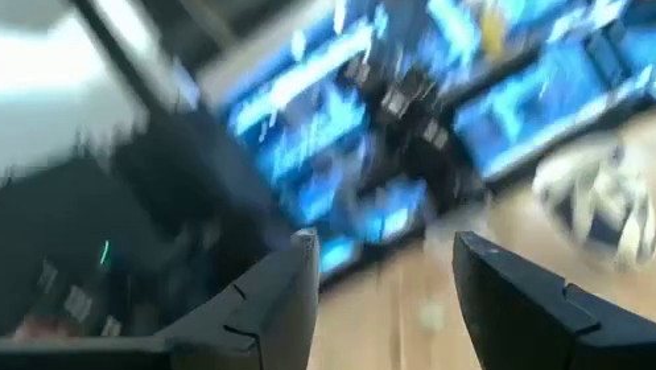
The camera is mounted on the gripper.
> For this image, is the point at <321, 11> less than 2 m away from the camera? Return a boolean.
true
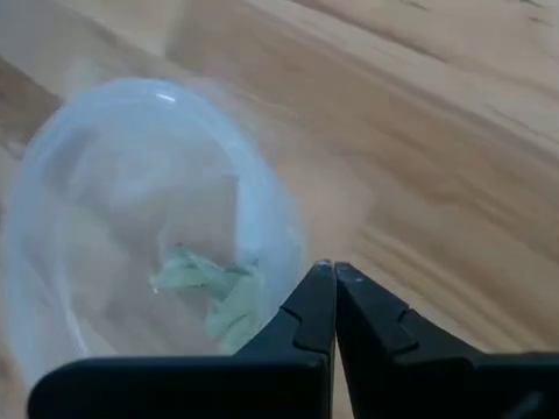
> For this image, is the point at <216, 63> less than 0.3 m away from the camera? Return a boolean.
true
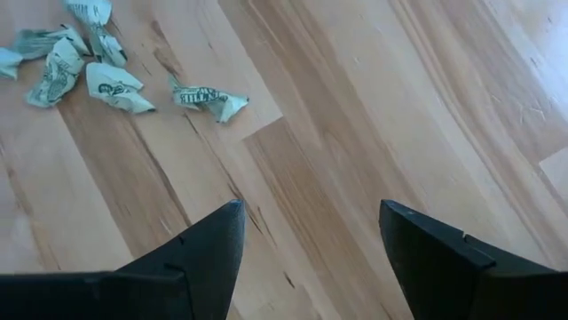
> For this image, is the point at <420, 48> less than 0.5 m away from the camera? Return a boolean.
true
